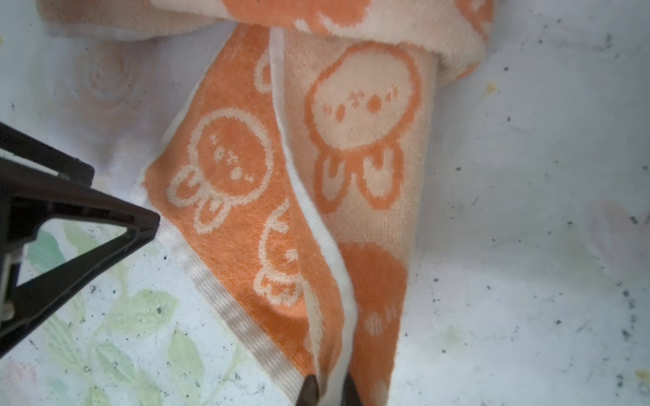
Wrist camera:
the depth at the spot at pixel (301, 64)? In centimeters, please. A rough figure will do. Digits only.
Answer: 14
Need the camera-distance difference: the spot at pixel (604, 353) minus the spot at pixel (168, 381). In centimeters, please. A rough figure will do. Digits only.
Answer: -6
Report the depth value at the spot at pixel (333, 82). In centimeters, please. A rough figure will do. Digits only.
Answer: 14
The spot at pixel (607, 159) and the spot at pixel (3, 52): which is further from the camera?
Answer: spot at pixel (3, 52)
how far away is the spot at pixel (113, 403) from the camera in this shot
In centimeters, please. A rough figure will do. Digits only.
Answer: 20
